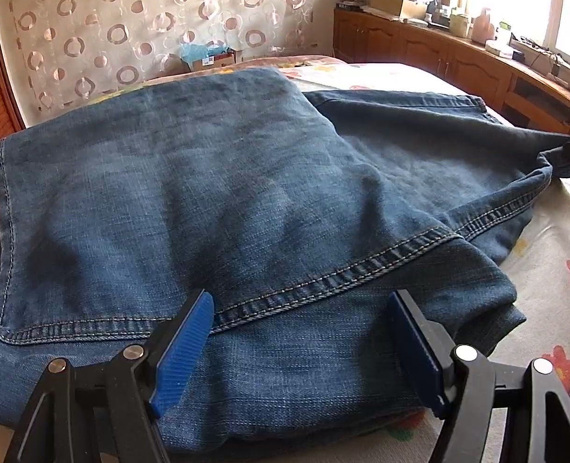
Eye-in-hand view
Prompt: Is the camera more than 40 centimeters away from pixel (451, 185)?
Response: No

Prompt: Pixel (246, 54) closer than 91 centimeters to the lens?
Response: No

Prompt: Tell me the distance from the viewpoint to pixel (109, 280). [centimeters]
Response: About 10.9 centimeters

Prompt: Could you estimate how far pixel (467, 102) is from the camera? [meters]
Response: About 0.290 meters

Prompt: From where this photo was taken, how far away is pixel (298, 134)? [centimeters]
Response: About 17.7 centimeters

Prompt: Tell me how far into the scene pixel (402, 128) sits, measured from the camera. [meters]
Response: About 0.219 meters

